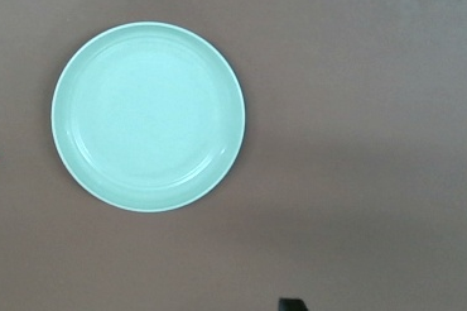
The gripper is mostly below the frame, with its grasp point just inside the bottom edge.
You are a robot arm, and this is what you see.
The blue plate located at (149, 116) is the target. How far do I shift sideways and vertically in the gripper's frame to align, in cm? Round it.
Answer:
1 centimetre left, 3 centimetres up.
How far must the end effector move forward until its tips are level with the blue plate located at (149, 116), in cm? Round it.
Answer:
36 centimetres.
